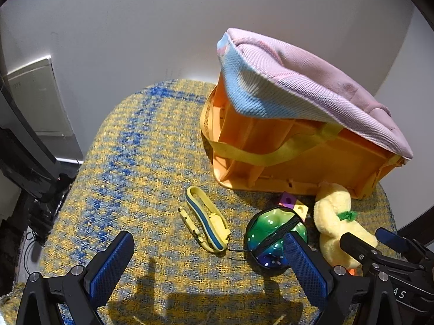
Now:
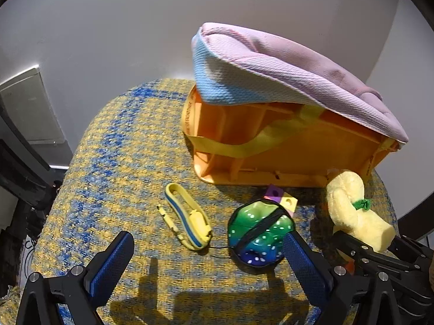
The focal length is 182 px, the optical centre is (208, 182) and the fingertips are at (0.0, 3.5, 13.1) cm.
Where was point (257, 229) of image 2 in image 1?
[277, 235]
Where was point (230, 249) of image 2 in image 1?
[247, 252]
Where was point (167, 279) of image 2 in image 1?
[186, 279]
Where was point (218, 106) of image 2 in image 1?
[249, 118]
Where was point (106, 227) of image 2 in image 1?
[124, 227]
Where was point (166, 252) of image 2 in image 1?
[185, 253]
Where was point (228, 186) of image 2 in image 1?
[245, 191]
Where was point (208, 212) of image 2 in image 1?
[226, 216]
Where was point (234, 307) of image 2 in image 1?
[248, 307]
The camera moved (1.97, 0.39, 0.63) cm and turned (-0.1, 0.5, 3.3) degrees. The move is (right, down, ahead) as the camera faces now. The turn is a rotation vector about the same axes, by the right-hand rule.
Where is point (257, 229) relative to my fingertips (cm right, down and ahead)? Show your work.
Same point in image 1: (277, 235)
Lens distortion: too large to triangulate
Depth by eye: about 13.3 cm
Right of the camera: about 3.8 cm
Down from the camera: about 3.6 cm
From the fingertips = (right, down, depth) - fingertips = (3.8, 3.6, 13.3) - (0.0, 3.5, 13.1) = (3.8, 0.1, 0.2) cm
If I closed now, would that point be between the fingertips? maybe
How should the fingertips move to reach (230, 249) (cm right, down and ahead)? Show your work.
Same point in image 1: (247, 252)
Lens distortion: too large to triangulate
Depth by eye: about 16.8 cm
Right of the camera: about 2.2 cm
Down from the camera: about 6.4 cm
From the fingertips = (right, down, depth) - fingertips = (2.2, 6.4, 16.8) - (0.0, 3.5, 13.1) = (2.2, 2.9, 3.7) cm
If I closed now, would that point be between the fingertips? no
